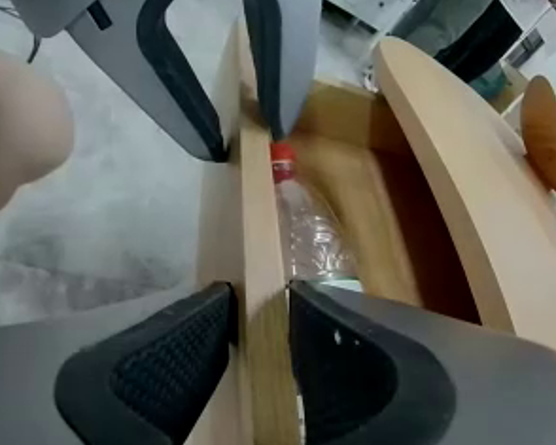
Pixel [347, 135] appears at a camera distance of 260 millimetres.
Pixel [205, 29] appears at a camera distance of 898 millimetres.
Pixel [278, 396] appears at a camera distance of 103 millimetres.
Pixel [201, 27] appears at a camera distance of 892 millimetres.
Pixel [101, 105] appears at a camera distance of 534 millimetres.
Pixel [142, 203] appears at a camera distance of 511 millimetres.
